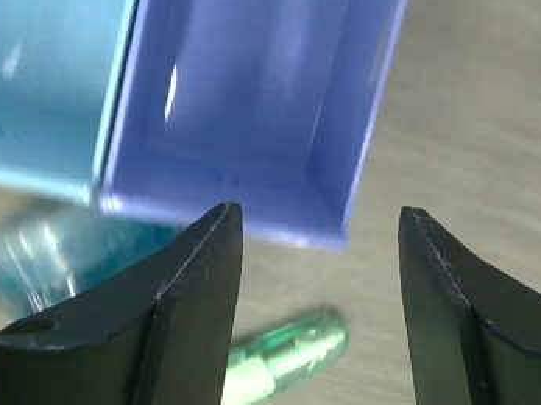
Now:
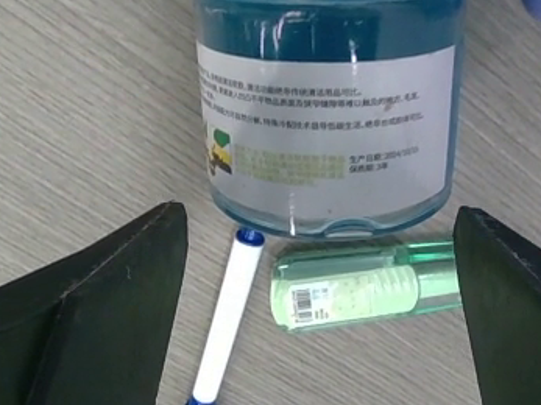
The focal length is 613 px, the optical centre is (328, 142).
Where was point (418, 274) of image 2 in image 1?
[267, 361]
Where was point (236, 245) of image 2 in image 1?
hidden
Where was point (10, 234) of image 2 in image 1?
out of view
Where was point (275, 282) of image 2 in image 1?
hidden
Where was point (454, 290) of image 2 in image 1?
[301, 363]
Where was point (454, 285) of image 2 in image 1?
[300, 359]
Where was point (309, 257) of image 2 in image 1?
hidden
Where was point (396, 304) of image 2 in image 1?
[259, 388]
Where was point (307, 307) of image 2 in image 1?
out of view
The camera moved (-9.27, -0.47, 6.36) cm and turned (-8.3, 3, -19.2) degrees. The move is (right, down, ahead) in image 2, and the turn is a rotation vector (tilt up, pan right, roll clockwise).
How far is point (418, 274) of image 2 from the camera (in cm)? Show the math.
Same point in image 1: (267, 361)
Lens distortion: small
Without the rotation = (267, 361) rotated by (8.3, -3, 19.2) degrees = (185, 232)
Disparity in x = 185 - 418 = -233 px
Pixels from centre = 185 - 328 = -143 px
Depth = (focal length × move right - pixels from centre × move ahead) / disparity = (613 × (-9.27) - (-143) × 6.36) / (-233) = (-5682.51 - (-909.48)) / (-233) = -4773.03 / (-233) = 20.5 cm
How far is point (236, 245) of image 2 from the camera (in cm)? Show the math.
Same point in image 1: hidden, so can't triangulate
Estimated depth ≈ 19.8 cm
